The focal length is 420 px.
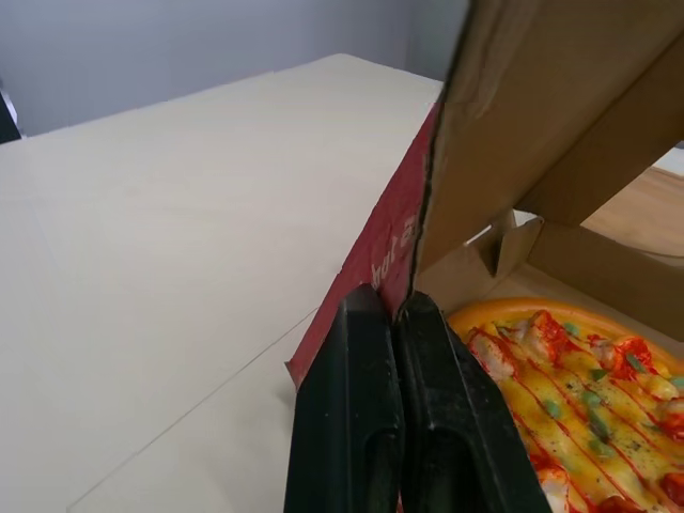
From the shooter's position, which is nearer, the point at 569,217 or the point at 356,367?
the point at 356,367

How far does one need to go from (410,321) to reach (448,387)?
0.56 inches

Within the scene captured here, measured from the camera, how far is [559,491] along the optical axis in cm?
18.3

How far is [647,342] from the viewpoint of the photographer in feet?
0.811

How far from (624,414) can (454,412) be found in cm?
20.9

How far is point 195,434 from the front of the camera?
0.210 metres

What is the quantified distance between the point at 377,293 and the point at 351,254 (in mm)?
34

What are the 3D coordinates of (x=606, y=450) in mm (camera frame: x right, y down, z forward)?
(126, 93, 201)

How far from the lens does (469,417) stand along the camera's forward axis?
0.061 meters

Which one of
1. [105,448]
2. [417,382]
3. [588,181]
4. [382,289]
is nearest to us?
[417,382]

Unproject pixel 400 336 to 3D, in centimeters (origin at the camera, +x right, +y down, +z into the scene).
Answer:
(1.0, 1.4, 7.3)

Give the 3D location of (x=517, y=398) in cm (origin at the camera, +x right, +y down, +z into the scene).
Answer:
(9.0, 7.4, 21.9)

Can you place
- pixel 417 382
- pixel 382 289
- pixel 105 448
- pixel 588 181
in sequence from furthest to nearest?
pixel 588 181
pixel 105 448
pixel 382 289
pixel 417 382

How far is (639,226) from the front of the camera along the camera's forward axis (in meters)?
0.365

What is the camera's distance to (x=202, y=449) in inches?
8.07

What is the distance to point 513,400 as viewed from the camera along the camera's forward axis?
21.8 centimetres

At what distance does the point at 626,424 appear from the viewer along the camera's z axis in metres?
0.211

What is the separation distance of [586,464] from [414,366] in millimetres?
182

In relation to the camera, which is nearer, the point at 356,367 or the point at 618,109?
the point at 356,367

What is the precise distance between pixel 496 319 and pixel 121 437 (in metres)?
0.217

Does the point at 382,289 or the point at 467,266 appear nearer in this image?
the point at 382,289

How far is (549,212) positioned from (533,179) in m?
0.057

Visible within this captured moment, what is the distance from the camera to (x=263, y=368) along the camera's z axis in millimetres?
242
